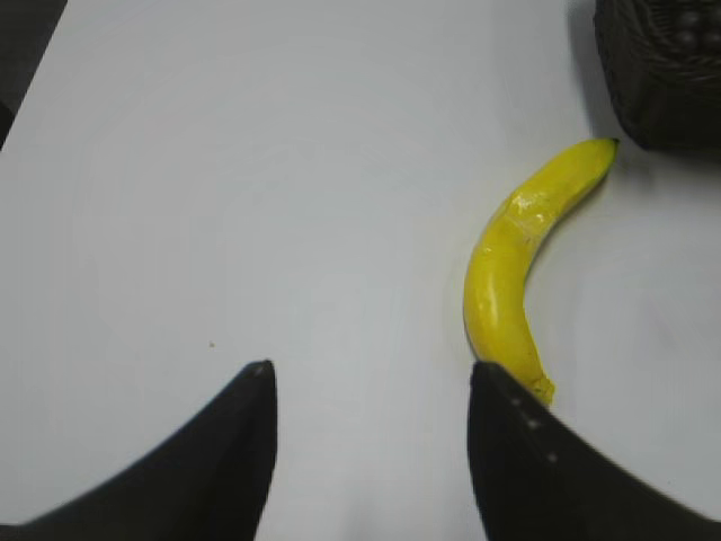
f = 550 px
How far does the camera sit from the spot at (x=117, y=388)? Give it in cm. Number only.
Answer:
32.8
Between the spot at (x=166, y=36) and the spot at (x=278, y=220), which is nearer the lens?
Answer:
spot at (x=278, y=220)
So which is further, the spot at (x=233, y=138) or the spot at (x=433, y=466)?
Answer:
spot at (x=233, y=138)
